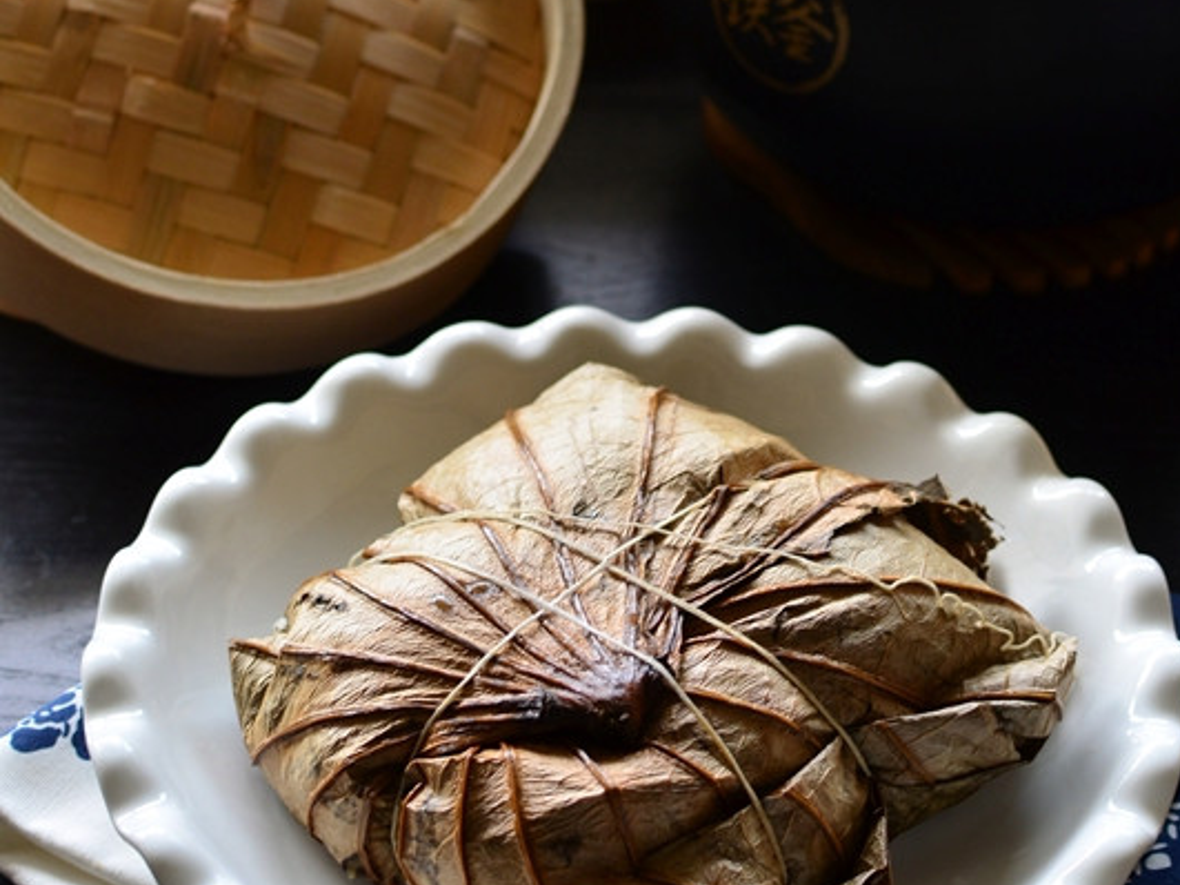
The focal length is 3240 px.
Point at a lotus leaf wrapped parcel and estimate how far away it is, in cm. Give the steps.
Pixel: (645, 697)
Opposite edges: (252, 750), (1072, 643)
Size in pixels = √((1072 − 252)² + (750 − 643)²) = 827 px
Real size ≈ 19.9 cm
Distance from the camera = focal length × real size ÷ size in pixels = 3240 × 19.9 ÷ 827 = 78.0 cm
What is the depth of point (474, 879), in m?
0.75
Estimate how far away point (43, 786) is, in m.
0.83
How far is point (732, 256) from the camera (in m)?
1.05
